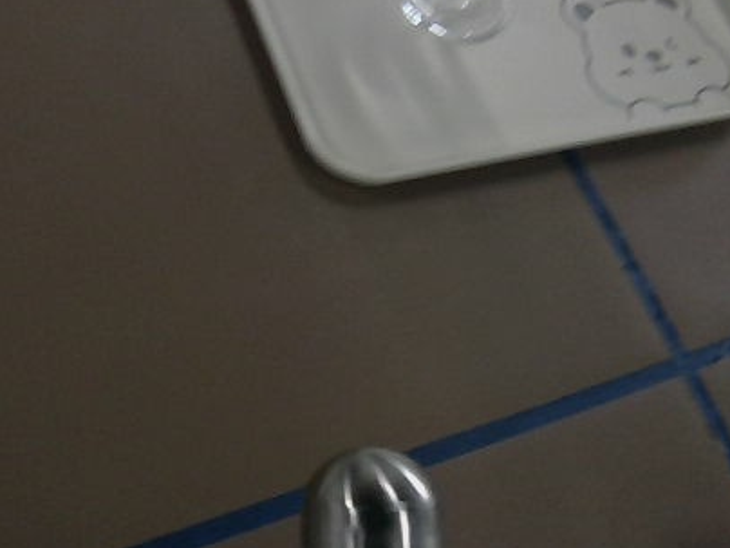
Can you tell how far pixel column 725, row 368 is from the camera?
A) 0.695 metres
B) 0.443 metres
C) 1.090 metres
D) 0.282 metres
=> B) 0.443 metres
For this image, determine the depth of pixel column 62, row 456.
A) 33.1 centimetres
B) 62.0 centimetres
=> A) 33.1 centimetres
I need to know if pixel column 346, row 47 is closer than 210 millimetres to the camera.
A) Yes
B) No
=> B) No
